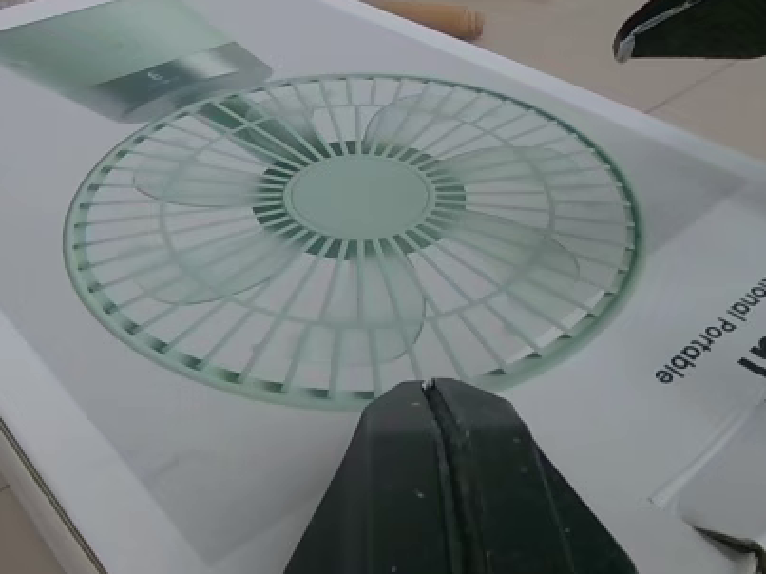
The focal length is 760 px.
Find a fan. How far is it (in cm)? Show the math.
Pixel: (308, 240)
Edge pixels: (65, 242), (635, 242)
Span in the image = 635 - 65 = 570 px
True span ~ 10.5 cm
Depth = focal length * true span / span in the image = 760 * 10.5 / 570 = 14.0 cm
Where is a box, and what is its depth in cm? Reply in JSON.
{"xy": [173, 211], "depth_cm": 14.4}
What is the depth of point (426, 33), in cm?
21.0
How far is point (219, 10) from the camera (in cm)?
22.2
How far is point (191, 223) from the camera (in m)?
0.141
